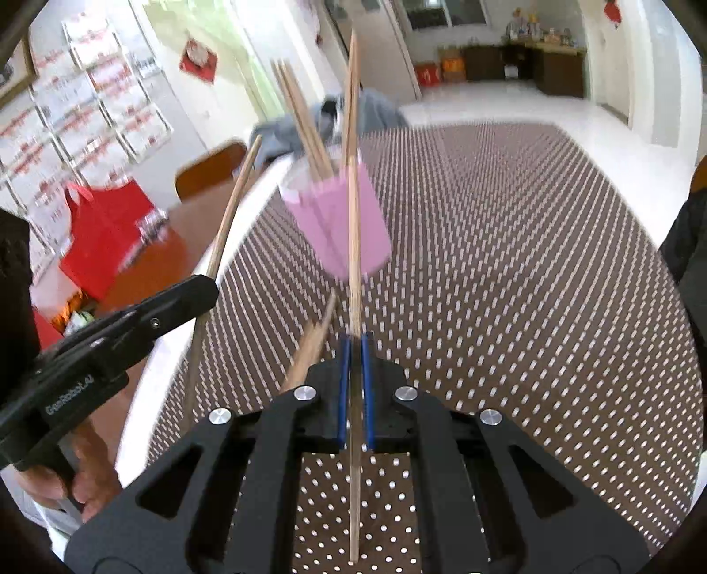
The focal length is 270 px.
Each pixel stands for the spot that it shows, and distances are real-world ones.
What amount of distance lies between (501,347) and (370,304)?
12.8 cm

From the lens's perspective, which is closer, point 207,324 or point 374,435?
point 374,435

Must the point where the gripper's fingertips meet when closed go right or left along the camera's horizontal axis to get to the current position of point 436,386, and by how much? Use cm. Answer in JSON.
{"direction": "right", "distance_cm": 6.2}

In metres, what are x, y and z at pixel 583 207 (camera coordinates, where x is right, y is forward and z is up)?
(0.285, 0.242, 0.081)

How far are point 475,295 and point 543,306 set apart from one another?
2.58 inches

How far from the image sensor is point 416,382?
0.644 ft

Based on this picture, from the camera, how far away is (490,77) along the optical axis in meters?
2.96

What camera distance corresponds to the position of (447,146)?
0.42 m

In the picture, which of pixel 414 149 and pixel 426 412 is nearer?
pixel 426 412

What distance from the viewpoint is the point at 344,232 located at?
9.78 inches

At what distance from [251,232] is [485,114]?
2.74 m

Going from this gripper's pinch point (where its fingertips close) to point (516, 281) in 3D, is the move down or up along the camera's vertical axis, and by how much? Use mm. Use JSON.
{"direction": "up", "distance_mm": 28}

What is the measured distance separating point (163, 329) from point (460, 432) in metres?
0.13

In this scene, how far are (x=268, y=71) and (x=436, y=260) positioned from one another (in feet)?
7.43

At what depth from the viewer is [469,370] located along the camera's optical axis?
18.8cm

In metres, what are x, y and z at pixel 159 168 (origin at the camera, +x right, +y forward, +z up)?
(-0.911, 0.972, 0.487)

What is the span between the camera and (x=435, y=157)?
16.02 inches

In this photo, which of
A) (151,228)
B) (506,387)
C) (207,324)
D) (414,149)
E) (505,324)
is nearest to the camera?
(506,387)

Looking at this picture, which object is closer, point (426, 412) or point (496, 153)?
point (426, 412)

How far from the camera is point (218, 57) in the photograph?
4.355ft

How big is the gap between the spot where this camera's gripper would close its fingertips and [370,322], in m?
0.12

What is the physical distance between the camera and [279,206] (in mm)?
460

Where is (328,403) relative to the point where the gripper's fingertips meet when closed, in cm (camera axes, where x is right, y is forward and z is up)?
(-0.9, -4.9, -0.5)

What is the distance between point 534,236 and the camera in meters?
0.24

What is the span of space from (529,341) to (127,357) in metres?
0.26

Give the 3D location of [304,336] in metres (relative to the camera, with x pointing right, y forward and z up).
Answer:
(-0.048, 0.259, -0.062)

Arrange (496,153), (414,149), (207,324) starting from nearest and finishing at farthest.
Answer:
1. (207,324)
2. (496,153)
3. (414,149)
